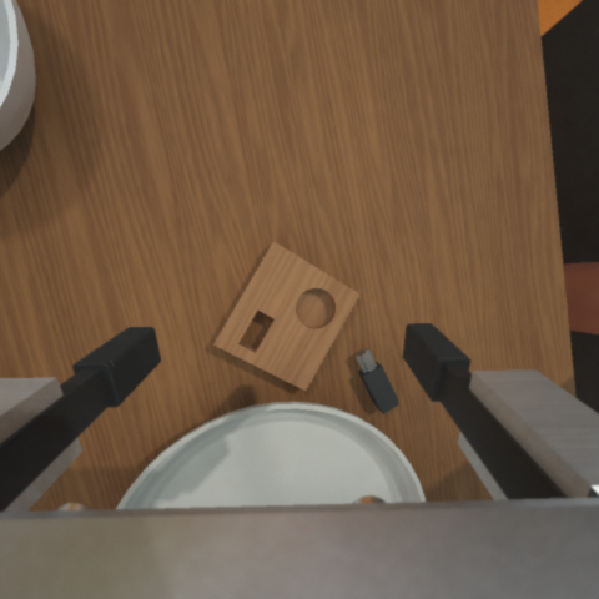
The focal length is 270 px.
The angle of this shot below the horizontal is 81°.
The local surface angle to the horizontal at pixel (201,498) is 0°.
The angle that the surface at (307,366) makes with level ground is 0°.
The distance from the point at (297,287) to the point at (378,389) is 0.101 meters.
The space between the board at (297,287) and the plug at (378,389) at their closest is 0.023 meters.
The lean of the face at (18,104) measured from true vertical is 20°.
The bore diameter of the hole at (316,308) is 0.030 meters.
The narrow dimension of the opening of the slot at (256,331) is 0.013 meters.
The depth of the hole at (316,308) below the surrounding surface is 0.009 meters.
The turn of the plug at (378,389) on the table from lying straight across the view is 63°.
